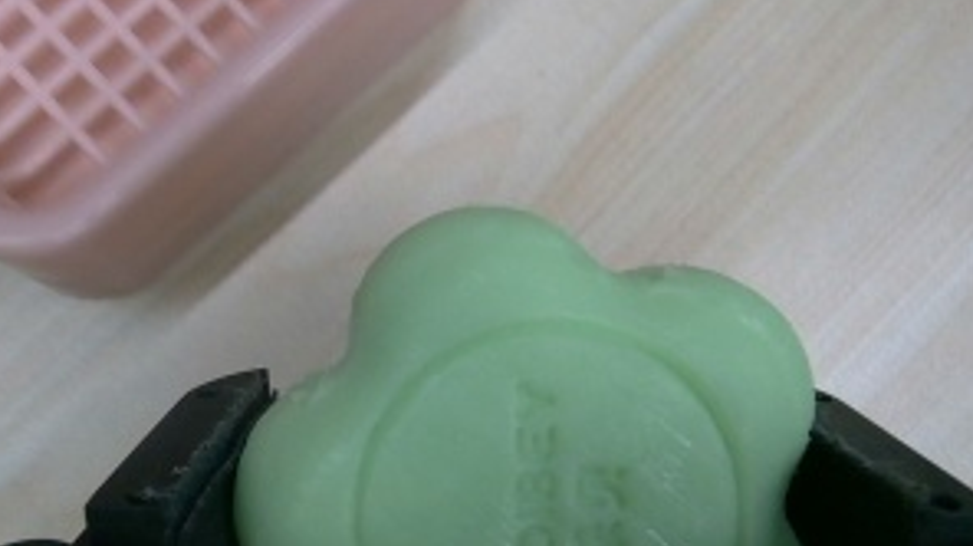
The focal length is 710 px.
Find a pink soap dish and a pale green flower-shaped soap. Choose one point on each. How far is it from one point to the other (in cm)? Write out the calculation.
Pink soap dish: pixel (73, 110), depth ≈ 13.5 cm
Pale green flower-shaped soap: pixel (511, 481), depth ≈ 6.9 cm
Gap across the image ≈ 9.8 cm
Depth gap = 13.5 − 6.9 = 6.6 cm
Total distance = √(gap across the image² + depth gap²) = √(9.8² + 6.6²) = 11.8 cm
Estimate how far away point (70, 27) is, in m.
0.136
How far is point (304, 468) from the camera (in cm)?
7.1
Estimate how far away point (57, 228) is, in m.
0.118
